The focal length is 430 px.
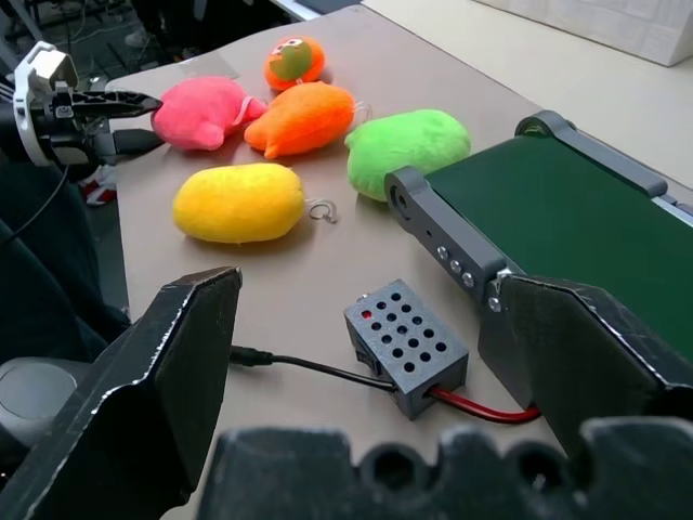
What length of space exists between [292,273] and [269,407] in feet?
0.318

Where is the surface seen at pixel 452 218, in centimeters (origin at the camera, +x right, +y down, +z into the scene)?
(5.8, -2.1, 22.2)

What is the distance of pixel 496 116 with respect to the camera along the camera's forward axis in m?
0.396

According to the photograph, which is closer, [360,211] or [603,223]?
[603,223]

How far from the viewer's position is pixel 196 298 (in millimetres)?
74

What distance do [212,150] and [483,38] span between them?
35.9 cm

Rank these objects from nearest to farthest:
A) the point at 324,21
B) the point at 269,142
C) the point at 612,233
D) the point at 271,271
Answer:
the point at 612,233 < the point at 271,271 < the point at 269,142 < the point at 324,21

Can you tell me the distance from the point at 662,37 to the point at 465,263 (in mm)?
378

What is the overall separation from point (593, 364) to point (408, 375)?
0.141 metres

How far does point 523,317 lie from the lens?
0.092 metres

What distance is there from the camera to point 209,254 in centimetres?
32.5

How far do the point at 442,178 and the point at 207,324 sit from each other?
0.202m

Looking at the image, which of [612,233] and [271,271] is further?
[271,271]

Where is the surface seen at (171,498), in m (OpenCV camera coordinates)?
(-0.027, 0.038, 0.067)

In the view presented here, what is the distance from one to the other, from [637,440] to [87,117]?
18.43 inches

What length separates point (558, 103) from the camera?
39.8cm

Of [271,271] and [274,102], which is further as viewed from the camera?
[274,102]

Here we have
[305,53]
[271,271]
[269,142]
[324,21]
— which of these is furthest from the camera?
[324,21]

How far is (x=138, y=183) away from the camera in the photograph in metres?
0.412

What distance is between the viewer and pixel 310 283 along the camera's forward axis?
29.1cm

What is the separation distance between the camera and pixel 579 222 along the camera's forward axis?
0.211 meters

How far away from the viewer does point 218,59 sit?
0.589 m

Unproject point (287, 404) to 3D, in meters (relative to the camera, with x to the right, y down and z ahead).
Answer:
(-0.029, 0.080, 0.234)
